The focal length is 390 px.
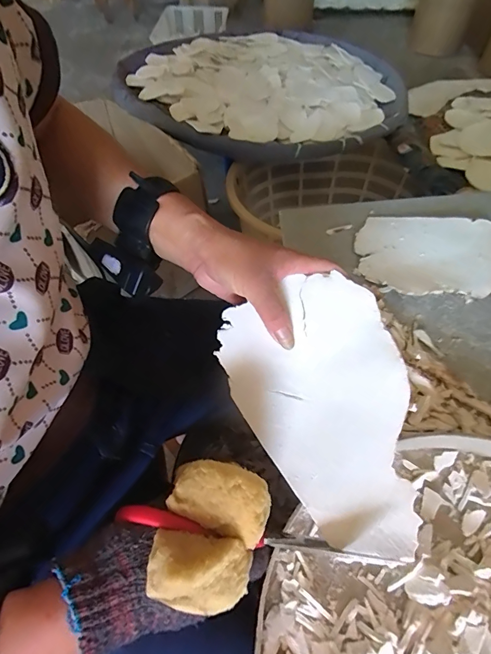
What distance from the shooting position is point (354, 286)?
0.34 m

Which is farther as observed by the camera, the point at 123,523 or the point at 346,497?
the point at 346,497

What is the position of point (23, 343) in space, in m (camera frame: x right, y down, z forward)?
(-0.126, 0.009, 0.223)

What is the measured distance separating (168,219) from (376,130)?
103.3 centimetres

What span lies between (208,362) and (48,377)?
23.0 centimetres

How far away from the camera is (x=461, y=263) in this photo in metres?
0.47

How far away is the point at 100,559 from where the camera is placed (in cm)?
22.6

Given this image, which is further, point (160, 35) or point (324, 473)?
point (160, 35)

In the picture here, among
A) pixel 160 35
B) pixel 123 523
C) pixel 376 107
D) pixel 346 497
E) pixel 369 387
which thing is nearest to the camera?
pixel 123 523

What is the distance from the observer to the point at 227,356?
0.32 m

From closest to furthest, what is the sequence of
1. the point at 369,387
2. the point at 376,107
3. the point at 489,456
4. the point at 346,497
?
the point at 346,497 < the point at 369,387 < the point at 489,456 < the point at 376,107

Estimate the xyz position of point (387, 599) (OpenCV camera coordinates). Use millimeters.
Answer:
(107, 205, 297)

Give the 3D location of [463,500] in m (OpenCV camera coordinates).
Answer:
(0.183, 0.146, 0.332)

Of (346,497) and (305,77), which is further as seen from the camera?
(305,77)

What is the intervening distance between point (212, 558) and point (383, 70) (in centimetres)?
164.6

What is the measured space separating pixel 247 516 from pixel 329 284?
7.74 inches

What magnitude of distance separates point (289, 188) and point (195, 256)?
42.93 inches

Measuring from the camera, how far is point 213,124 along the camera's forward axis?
43.35 inches

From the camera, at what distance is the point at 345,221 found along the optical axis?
0.57 meters

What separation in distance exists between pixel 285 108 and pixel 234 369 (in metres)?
1.11

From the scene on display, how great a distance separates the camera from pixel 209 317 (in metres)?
0.50

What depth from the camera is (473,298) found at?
17.93 inches

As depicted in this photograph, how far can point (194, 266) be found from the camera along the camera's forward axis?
0.34 meters
